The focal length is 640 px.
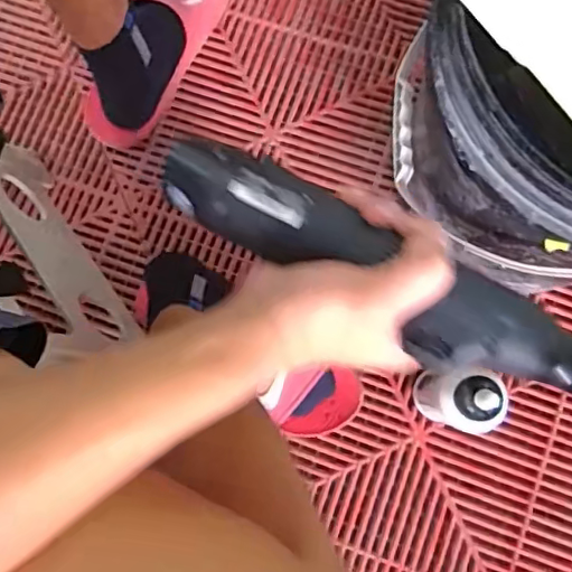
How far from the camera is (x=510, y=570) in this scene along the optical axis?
2.266 ft

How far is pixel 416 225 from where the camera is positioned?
33.4 cm

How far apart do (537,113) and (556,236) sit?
0.11 m

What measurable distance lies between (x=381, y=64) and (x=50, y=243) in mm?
445

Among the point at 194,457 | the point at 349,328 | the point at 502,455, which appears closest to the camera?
the point at 349,328

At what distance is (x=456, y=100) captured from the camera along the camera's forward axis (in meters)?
0.43

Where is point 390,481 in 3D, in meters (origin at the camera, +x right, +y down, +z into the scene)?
(0.116, 0.218, 0.712)

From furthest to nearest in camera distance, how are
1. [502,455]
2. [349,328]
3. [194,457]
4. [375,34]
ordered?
[375,34] > [502,455] > [194,457] > [349,328]

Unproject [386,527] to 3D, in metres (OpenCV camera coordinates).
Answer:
(0.111, 0.266, 0.704)

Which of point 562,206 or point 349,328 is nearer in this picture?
point 349,328

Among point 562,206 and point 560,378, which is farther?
point 562,206

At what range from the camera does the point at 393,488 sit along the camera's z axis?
27.98 inches

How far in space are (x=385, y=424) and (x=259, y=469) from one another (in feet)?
1.14

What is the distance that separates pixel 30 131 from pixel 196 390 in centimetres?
61.9

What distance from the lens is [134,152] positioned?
79.2 centimetres

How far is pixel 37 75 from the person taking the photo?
0.83m

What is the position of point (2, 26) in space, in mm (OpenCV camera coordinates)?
(-371, -340, 836)

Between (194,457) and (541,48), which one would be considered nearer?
(541,48)

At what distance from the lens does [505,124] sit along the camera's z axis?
0.39m

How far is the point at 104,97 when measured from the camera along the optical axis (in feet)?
2.45

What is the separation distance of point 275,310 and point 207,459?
0.444ft

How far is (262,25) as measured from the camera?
0.81 metres

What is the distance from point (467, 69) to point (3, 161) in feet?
1.66
